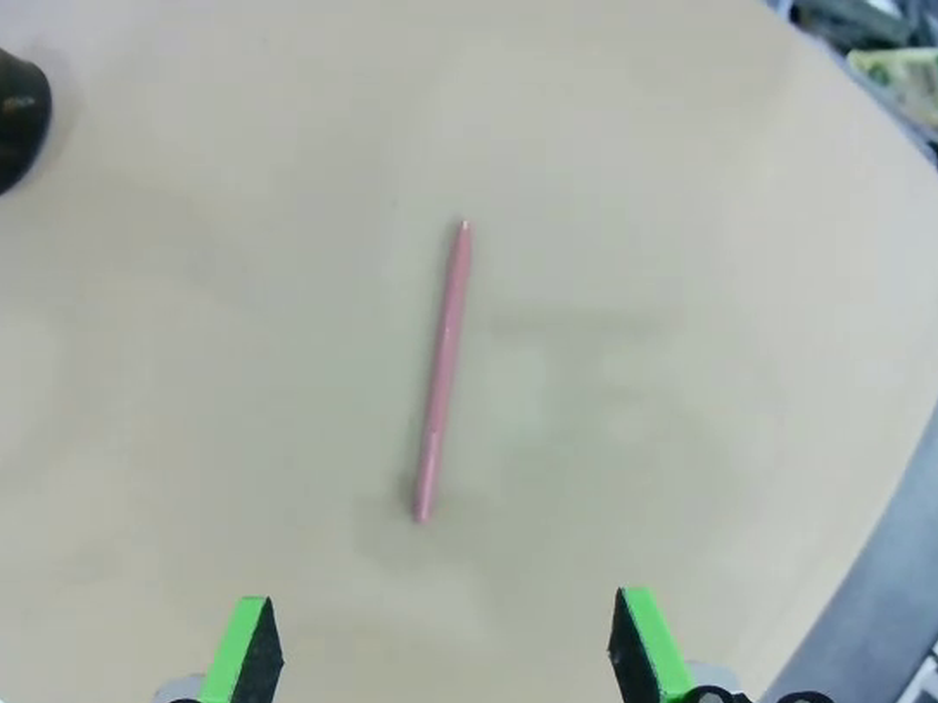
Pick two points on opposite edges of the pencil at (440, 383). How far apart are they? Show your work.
True size ≈ 14.1 cm
Edges: (420, 522), (465, 222)
Size in the image = √((465 - 420)² + (522 - 222)²) = 303 px
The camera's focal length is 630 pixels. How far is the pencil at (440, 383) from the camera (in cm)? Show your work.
Distance = focal length × true size / size in the image = 630 × 14.1 / 303 = 29.3 cm
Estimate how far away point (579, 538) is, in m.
0.30
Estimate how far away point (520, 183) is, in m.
0.27
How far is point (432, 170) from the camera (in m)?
0.27
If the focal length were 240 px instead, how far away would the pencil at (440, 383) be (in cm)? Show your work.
Distance = focal length × true size / size in the image = 240 × 14.1 / 303 = 11.2 cm
